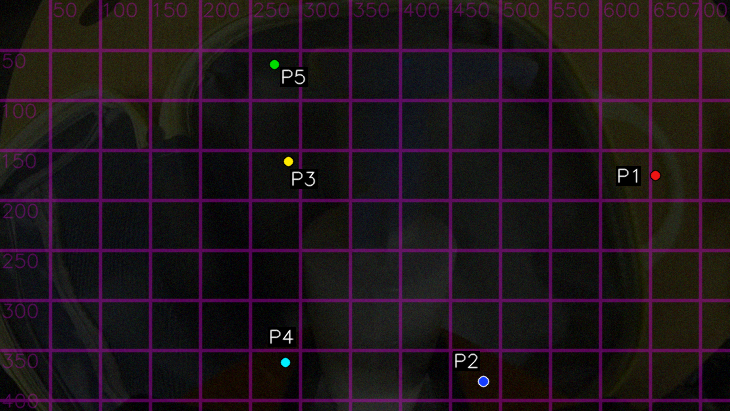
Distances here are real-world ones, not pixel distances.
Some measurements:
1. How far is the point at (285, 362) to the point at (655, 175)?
12 inches
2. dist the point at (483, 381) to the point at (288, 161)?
7 inches
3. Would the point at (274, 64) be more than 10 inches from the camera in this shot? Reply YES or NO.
NO
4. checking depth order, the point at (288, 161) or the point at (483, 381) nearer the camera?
The point at (483, 381)
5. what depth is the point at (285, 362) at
4 inches
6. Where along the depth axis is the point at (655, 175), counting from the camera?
8 inches
